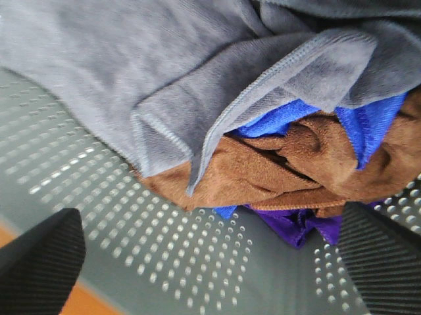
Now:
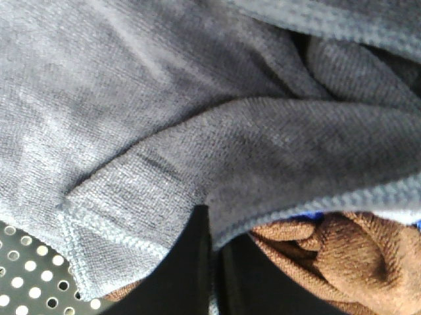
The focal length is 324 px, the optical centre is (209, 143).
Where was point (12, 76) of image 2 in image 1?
[117, 37]
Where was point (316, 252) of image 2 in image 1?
[284, 149]
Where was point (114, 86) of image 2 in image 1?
[168, 41]
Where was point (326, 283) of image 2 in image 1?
[289, 165]
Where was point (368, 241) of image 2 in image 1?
[312, 134]
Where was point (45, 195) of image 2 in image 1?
[125, 109]
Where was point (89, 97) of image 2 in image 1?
[155, 49]
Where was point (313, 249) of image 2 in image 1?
[281, 145]
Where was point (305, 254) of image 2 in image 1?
[278, 152]
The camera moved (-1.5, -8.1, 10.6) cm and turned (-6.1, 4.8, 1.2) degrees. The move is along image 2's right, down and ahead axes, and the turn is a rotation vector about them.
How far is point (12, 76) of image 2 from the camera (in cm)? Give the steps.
In image 1: (117, 37)
Lens distortion: small
Without the rotation = (117, 37) rotated by (6.1, -4.8, -1.2) degrees = (79, -4)
Shift in y = -4 - 76 = -80 px
Pixels from centre = -4 - 143 = -147 px
Depth = (focal length * move down - pixels from centre * move ahead) / shift = (324 * (-8.1) - (-147) * 10.6) / (-80) = (-2624.4 - (-1558.2)) / (-80) = -1066.2 / (-80) = 13.3 cm
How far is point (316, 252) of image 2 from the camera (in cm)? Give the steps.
In image 1: (284, 149)
Lens distortion: small
Without the rotation = (284, 149) rotated by (6.1, -4.8, -1.2) degrees = (256, 113)
Shift in y = 113 - 252 = -139 px
Pixels from centre = 113 - 143 = -30 px
Depth = (focal length * move down - pixels from centre * move ahead) / shift = (324 * (-8.1) - (-30) * 10.6) / (-139) = (-2624.4 - (-318)) / (-139) = -2306.4 / (-139) = 16.6 cm
